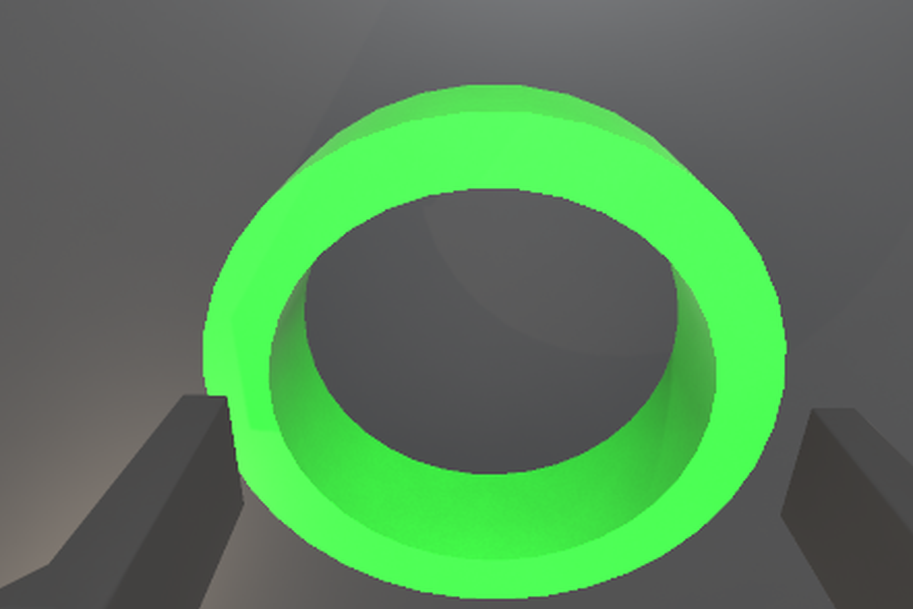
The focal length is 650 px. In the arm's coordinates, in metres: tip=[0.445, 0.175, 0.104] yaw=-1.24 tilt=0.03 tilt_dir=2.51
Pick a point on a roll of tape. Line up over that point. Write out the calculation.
Roll of tape: at (512, 512)
Where the gripper would land: (510, 362)
Error right in the image ≈ 0.001 m
Error up in the image ≈ -0.030 m
Image right, in the arm's axes = (cos(yaw), sin(yaw)) = (cos(-1.24), sin(-1.24)) = (0.325, -0.946)
Image up, in the arm's axes = (-sin(yaw), cos(yaw)) = (0.946, 0.325)
Move = error right * image right + error up * image up = 0.001 * (0.325, -0.946) + (-0.030) * (0.946, 0.325) = (-0.028, -0.011) m
Goal = tip + move = (0.445, 0.175) + (-0.028, -0.011) = (0.417, 0.164) m
Length of the move = sqrt((-0.028)^2 + (-0.011)^2) = 0.030 m
Already lined up (within 0.02 m)? 0.030 >= 0.02, so no
